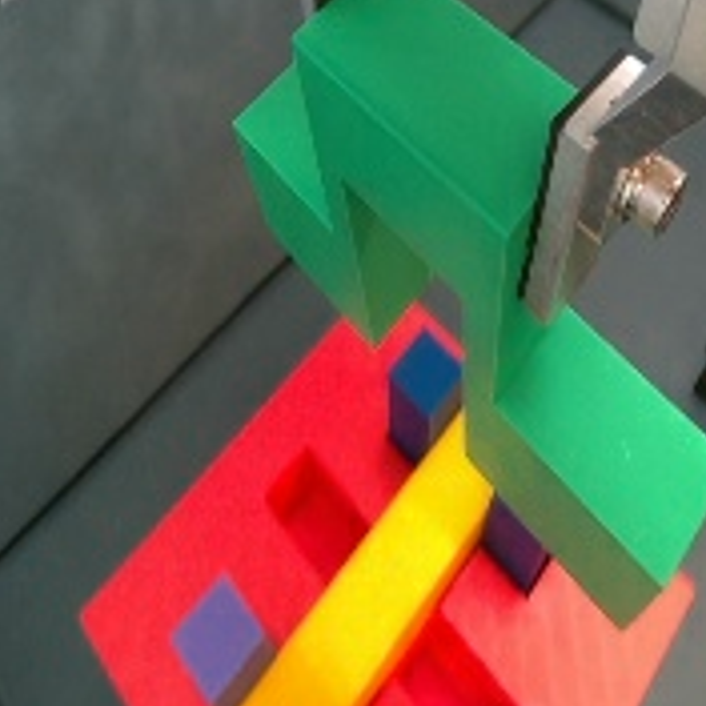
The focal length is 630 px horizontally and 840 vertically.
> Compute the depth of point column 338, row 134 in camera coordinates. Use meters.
about 0.153 meters
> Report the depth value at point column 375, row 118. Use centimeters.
about 13.5 centimeters
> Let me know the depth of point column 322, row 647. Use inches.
about 11.9 inches
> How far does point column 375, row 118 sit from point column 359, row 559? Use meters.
about 0.214 meters
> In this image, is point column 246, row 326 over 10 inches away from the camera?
yes
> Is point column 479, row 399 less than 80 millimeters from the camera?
no
